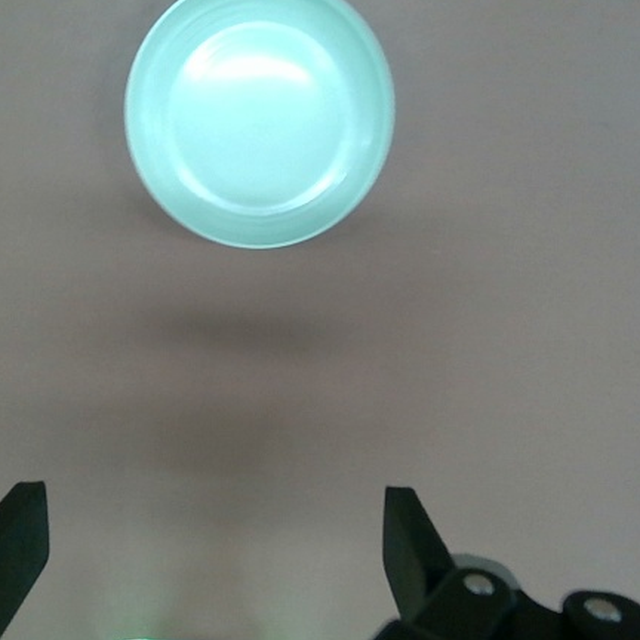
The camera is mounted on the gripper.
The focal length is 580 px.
Is the blue plate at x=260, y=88 sitting left or right of the fingertips?
[A] left
[B] right
B

tcp to the blue plate along the approach axis, how far
[A] 0.302 meters
[B] 0.148 meters
A

Q: Based on the wrist camera image, which vertical direction must the end effector shift to point directly at the blue plate?
[A] down
[B] up
B

